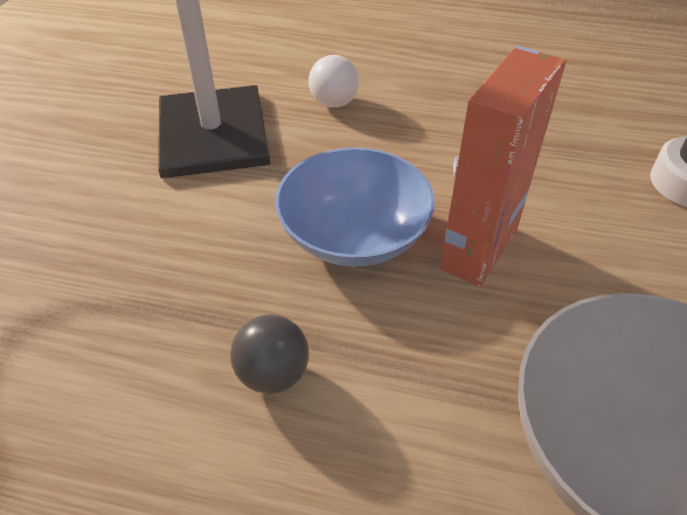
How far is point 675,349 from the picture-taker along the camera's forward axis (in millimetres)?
446

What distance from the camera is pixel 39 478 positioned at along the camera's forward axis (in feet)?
1.381

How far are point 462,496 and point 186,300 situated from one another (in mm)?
266

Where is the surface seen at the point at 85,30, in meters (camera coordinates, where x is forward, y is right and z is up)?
(0.821, -0.340, 0.299)

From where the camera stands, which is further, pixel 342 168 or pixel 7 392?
pixel 342 168

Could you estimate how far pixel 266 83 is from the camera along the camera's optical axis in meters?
0.736

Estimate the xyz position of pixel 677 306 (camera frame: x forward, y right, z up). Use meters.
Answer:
(0.433, 0.229, -0.034)

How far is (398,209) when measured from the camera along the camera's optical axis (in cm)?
57.7

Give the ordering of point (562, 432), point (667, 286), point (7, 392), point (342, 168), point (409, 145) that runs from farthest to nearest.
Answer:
point (409, 145) → point (342, 168) → point (667, 286) → point (7, 392) → point (562, 432)

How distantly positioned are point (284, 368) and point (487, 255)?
0.614 feet

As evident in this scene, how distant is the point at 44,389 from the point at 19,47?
0.529 m

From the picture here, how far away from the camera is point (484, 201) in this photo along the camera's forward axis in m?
0.464

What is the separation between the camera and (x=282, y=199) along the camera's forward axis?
549 mm

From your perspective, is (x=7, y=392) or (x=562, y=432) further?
(x=7, y=392)

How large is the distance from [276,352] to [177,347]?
0.352 feet

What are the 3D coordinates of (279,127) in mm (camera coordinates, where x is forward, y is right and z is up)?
(678, -69, 141)

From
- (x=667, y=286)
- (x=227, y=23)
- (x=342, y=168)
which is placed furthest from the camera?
(x=227, y=23)

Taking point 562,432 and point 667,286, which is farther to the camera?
point 667,286

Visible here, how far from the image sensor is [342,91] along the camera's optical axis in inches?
26.27

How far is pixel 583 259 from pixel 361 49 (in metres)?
0.398

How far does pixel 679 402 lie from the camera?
445 millimetres

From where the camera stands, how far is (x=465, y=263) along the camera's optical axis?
0.519m

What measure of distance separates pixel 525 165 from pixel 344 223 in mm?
174
